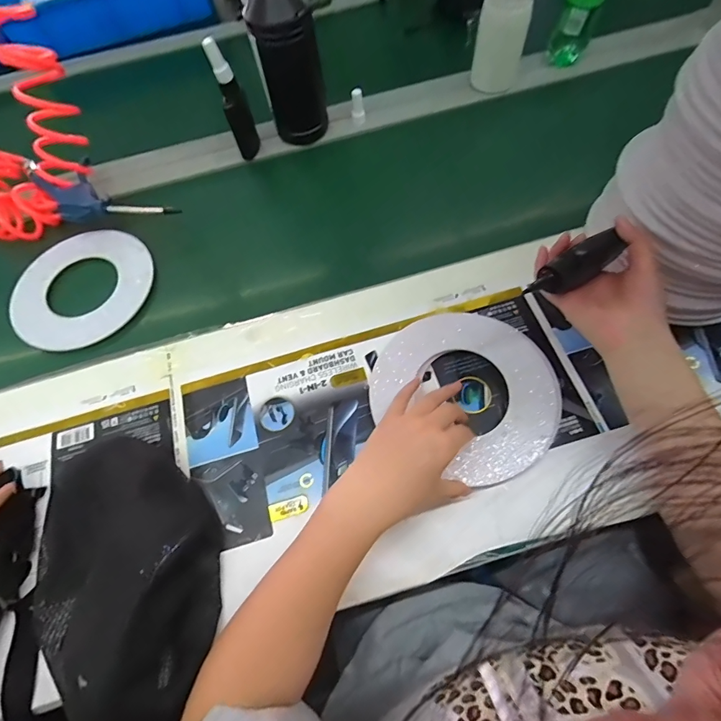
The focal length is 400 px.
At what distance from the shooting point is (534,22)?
0.729 m

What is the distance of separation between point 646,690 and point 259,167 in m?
0.720

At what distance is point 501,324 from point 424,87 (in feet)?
1.419

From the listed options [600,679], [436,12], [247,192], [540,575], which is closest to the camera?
[600,679]

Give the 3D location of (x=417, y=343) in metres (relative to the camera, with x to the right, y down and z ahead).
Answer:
(0.069, -0.020, 0.481)

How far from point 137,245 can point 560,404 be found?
603 mm

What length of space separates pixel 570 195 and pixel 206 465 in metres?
0.593

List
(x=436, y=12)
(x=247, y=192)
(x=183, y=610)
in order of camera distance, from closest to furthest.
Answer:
(x=183, y=610), (x=247, y=192), (x=436, y=12)

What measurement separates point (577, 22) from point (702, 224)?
0.517 m

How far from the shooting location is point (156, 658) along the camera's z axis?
0.335 meters

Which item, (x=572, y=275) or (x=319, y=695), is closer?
(x=572, y=275)

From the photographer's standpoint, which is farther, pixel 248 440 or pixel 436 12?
pixel 436 12

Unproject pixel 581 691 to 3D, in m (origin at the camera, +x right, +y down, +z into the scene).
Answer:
(0.153, 0.229, 0.278)

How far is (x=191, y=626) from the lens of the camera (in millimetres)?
365

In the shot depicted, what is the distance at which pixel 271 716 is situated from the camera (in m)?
0.284

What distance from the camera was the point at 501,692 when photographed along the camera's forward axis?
0.908 feet

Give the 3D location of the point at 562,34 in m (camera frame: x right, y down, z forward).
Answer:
(0.345, -0.558, 0.688)

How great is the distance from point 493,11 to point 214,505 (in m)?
0.783

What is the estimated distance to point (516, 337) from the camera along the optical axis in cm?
46.6

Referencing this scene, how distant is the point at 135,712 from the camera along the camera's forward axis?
31.0 cm

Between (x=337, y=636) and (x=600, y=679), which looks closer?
(x=600, y=679)

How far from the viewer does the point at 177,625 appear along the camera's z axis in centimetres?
35.7

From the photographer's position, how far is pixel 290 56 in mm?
566
